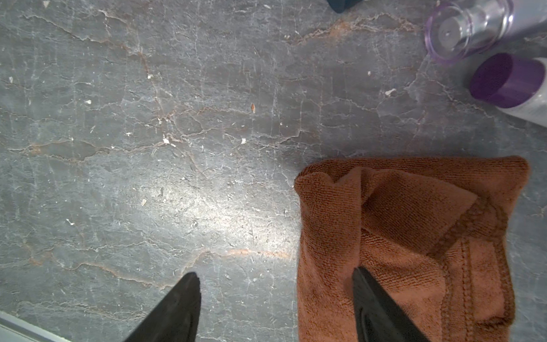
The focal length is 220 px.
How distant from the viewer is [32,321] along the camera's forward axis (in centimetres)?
22.6

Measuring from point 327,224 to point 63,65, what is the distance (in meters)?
0.237

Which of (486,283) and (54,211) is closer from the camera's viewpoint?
(486,283)

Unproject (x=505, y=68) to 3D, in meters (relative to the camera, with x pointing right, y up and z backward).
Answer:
(0.135, 0.055, -0.128)

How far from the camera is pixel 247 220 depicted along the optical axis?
187mm

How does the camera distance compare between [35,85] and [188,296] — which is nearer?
[188,296]

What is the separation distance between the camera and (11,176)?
0.203 metres

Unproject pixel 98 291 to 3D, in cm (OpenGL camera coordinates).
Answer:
(-16.4, -10.6, -21.2)

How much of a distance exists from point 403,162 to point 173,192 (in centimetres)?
18.1

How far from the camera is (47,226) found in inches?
8.16

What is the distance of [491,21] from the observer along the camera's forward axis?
0.123 m

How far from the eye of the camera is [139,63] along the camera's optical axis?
0.577ft

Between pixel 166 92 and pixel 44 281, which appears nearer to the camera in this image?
pixel 166 92

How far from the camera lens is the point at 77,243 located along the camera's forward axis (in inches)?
8.14

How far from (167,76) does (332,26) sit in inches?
5.09

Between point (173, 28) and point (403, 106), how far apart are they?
0.182 meters

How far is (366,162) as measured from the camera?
6.40 inches
